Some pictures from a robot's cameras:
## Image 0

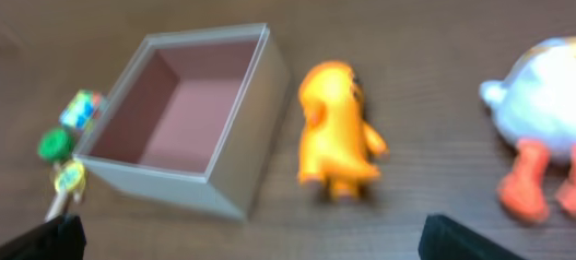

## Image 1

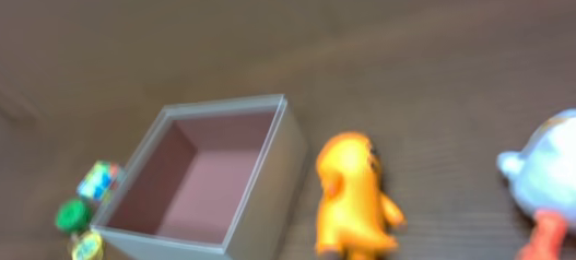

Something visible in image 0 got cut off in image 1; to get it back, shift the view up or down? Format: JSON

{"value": "down"}

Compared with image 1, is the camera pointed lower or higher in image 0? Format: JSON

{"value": "lower"}

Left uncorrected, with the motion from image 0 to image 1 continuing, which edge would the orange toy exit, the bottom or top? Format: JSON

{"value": "bottom"}

